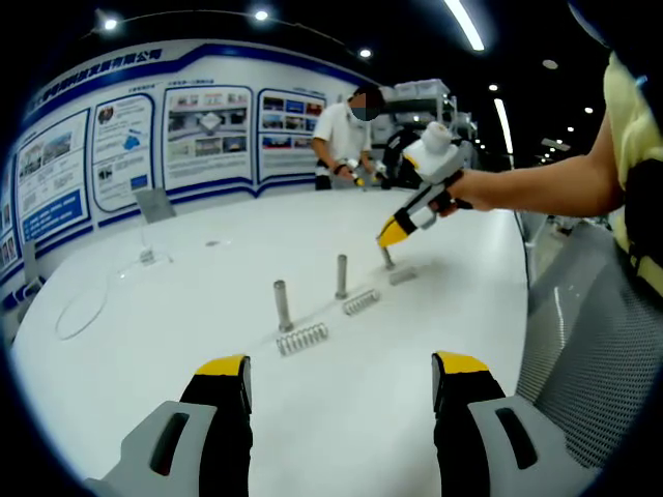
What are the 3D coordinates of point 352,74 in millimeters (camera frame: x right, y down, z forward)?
(230, -2696, 2446)

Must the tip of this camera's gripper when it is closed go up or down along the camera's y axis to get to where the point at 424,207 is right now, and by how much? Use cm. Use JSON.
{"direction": "up", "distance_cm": 12.3}

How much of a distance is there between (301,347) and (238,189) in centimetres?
222.2

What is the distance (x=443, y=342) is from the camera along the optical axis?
20.3 cm

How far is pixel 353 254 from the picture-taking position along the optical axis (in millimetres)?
419

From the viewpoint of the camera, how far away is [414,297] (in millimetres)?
284

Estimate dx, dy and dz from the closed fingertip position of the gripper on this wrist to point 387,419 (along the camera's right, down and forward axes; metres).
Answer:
(0.035, 0.067, 0.013)

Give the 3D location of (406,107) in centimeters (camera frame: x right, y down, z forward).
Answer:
(87.8, -186.9, 222.0)

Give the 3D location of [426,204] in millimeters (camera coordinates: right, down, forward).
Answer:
(122, -69, 277)

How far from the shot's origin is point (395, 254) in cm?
42.1

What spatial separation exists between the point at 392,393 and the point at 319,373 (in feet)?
0.22

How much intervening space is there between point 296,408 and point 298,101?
2.79 m

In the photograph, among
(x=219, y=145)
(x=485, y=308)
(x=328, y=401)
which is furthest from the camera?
(x=219, y=145)

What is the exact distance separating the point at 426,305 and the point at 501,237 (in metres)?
0.52

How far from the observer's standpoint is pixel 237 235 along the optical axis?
528 mm

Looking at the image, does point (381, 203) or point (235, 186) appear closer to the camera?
point (381, 203)

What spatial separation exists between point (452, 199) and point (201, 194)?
217.0 cm

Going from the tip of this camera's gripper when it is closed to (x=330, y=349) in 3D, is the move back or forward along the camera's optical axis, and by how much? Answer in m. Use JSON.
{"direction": "forward", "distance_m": 0.087}

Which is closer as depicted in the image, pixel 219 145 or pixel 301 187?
pixel 219 145

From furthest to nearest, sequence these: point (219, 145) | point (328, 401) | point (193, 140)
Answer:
point (219, 145), point (193, 140), point (328, 401)

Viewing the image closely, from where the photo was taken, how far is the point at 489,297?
272 mm

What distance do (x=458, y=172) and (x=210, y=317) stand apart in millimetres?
381

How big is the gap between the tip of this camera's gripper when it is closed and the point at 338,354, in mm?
89

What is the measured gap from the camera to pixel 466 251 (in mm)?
443

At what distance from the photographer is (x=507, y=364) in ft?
0.51

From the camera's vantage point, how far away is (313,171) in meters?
2.60

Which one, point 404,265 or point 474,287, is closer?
point 474,287
